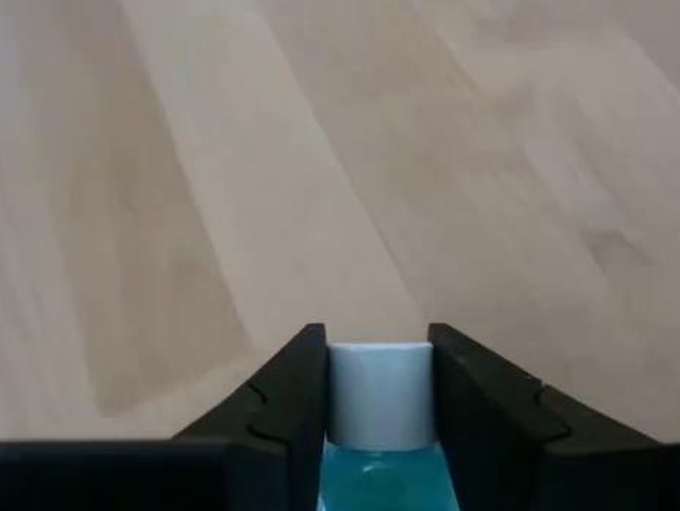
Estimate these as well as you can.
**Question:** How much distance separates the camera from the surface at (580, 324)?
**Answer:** 4.9 inches

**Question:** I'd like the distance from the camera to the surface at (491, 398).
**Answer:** 2.8 inches

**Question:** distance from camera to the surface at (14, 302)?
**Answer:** 6.1 inches

